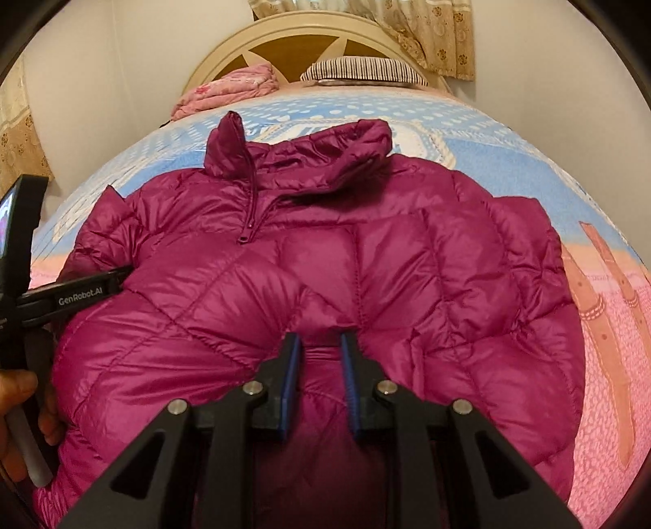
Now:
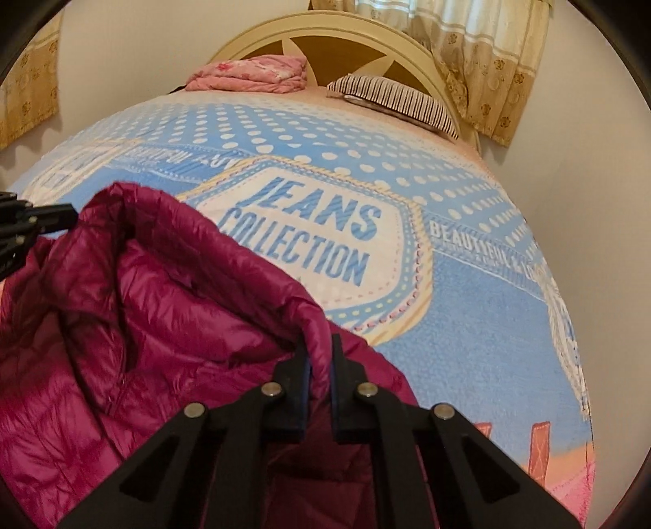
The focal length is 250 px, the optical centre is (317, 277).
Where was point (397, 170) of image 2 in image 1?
[390, 109]
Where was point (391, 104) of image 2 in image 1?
[360, 75]
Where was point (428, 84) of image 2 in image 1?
[384, 49]
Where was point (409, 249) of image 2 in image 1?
[425, 139]
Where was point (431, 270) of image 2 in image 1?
[446, 146]
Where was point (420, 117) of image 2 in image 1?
[389, 78]
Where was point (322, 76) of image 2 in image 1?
[289, 74]
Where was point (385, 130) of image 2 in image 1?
[366, 93]
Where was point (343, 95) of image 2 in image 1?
[316, 81]
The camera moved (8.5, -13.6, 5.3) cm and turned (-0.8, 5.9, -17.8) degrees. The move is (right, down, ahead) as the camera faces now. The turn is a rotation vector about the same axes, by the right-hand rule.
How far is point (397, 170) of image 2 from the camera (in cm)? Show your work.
Match in image 1: (390, 109)
Lens distortion: too large to triangulate
Estimated depth ≈ 46.2 cm
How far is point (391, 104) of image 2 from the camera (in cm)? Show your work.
Match in image 1: (360, 75)
Lens distortion: too large to triangulate
Estimated depth ≈ 88.1 cm
